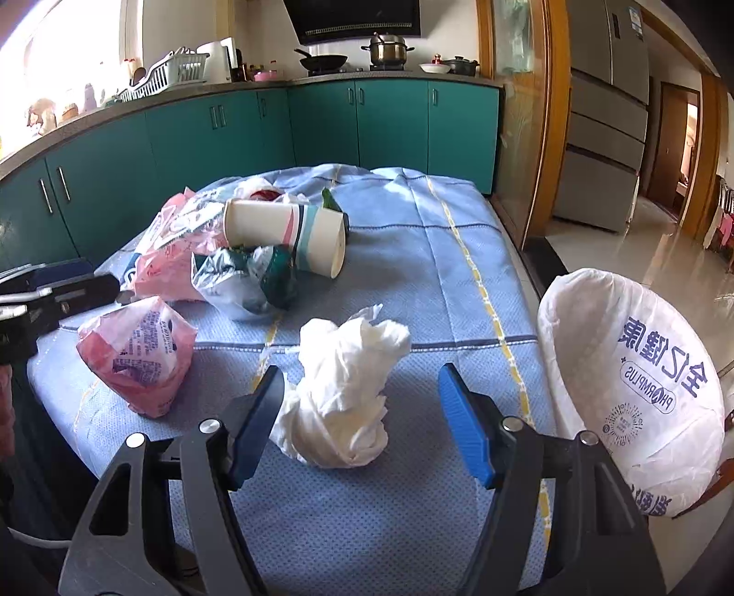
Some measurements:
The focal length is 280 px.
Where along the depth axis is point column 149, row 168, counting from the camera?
Around 62.1cm.

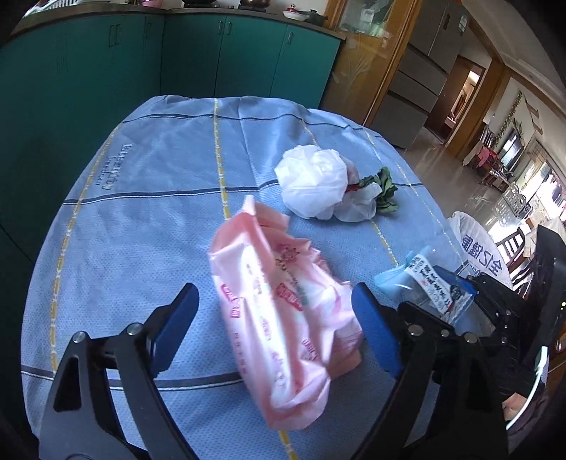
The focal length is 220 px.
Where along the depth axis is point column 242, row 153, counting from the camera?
Around 25.9cm.

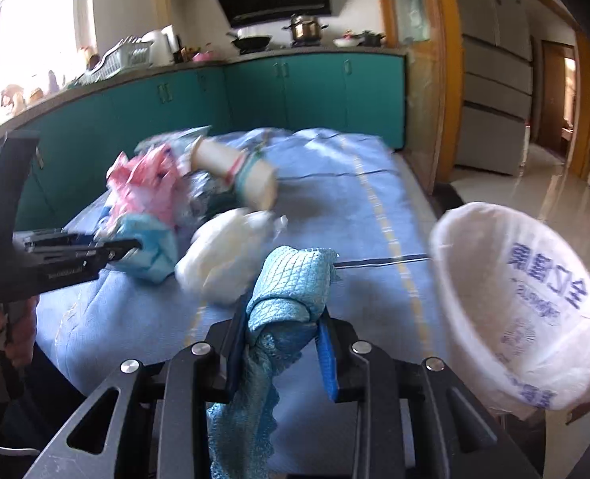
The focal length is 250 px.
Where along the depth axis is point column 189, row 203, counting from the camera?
Around 21.5cm.

